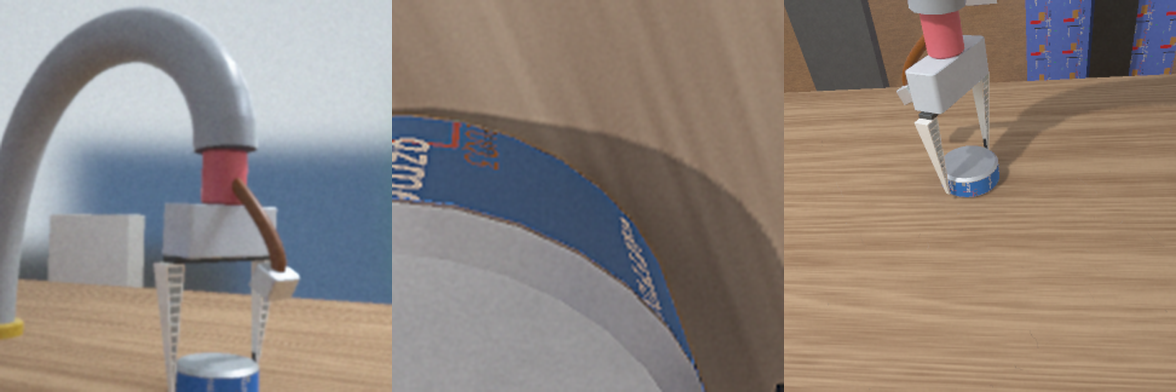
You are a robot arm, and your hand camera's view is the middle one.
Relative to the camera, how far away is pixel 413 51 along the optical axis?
0.109 metres

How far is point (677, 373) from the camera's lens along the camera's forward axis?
96mm

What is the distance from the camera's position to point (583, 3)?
10.9 centimetres

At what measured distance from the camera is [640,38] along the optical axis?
0.112 m
